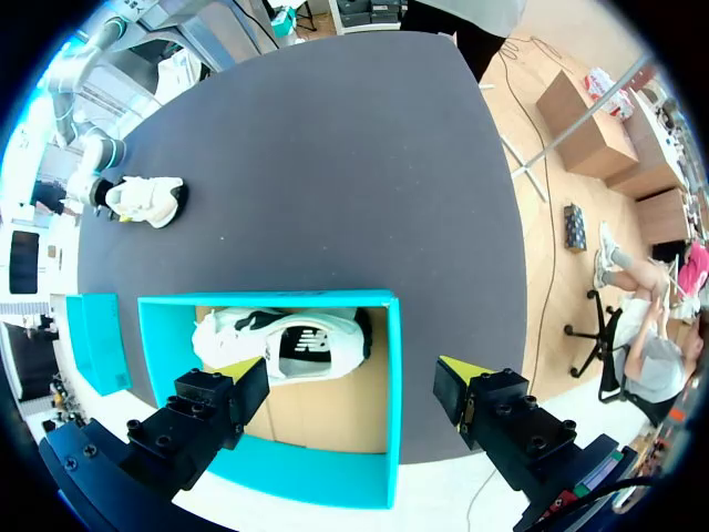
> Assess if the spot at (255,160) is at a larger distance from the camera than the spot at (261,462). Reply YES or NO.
YES
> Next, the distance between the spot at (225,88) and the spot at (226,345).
The segment joining the spot at (225,88) and the spot at (226,345) has a length of 0.617 m.
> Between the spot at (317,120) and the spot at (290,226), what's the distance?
The straight-line distance between the spot at (317,120) and the spot at (290,226) is 0.209 m.
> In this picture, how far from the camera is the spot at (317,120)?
The spot at (317,120) sits 0.363 m from the camera.
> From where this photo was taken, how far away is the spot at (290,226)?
The spot at (290,226) has a depth from the camera of 0.360 m.
